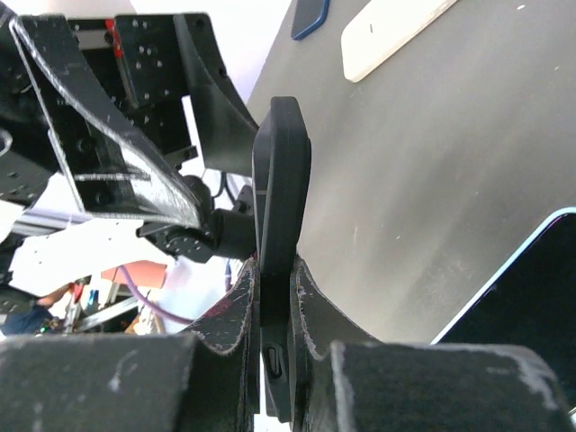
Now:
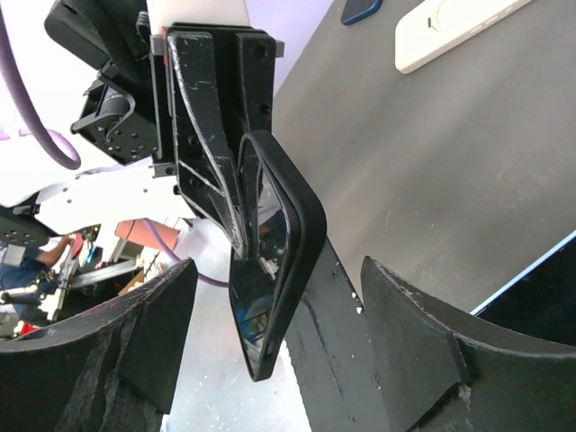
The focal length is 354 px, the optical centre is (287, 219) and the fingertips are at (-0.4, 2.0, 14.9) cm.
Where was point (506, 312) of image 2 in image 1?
[477, 326]
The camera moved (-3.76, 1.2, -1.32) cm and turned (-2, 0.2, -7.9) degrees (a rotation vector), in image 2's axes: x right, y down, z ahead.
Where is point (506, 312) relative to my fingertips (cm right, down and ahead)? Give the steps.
In image 1: (477, 326)
Lens distortion: small
With the camera's turn undone = (477, 326) rotated by (2, -0.2, 7.9) degrees = (458, 337)
Shift in x = 458 - 506 = -48 px
Pixels from centre = 458 - 287 = 171 px
Depth = (focal length · move right - pixels from centre · move ahead) / shift = (354 · (-3.76) - 171 · (-1.32)) / (-48) = (-1331.04 - (-225.72)) / (-48) = -1105.32 / (-48) = 23.0 cm
Right of the camera ≈ 14.4 cm
Down from the camera ≈ 6.1 cm
From the fingertips = (right, down, depth) - fingertips = (14.4, 6.1, 23.0) - (-0.4, 2.0, 14.9) = (14.8, 4.1, 8.1) cm
Would the fingertips close on that exact spot? no
